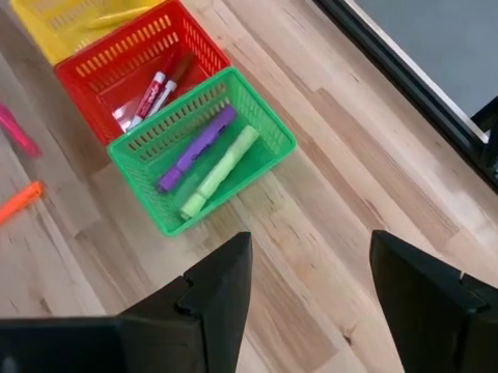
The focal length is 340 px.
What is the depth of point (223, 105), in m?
0.378
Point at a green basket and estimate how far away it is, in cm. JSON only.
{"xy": [146, 150], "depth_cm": 35.6}
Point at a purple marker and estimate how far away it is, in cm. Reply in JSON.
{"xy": [225, 117], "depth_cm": 37.3}
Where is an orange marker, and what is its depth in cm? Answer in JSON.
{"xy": [29, 195], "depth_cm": 36.0}
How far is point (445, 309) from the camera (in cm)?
6.5
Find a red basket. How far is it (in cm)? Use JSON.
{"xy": [105, 76], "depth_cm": 38.4}
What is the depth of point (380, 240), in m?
0.097
